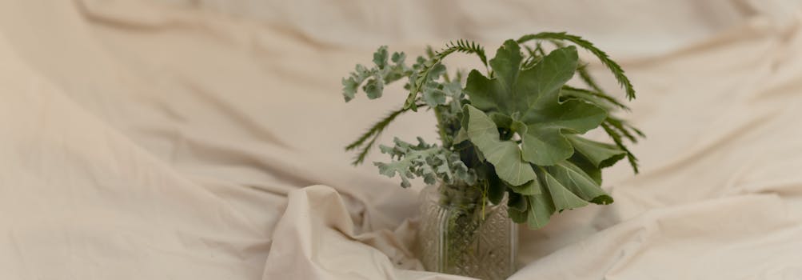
The camera's distance to the broad green leaf near (536, 101) comes out to 4.1 feet.
The camera's distance to the fern frond near (592, 50) comes out to 4.2 feet.
The camera's distance to the bouquet of greenery near (504, 123) comes out to 4.2 feet.
The width across the broad green leaf near (536, 101) works out to 0.3 feet.
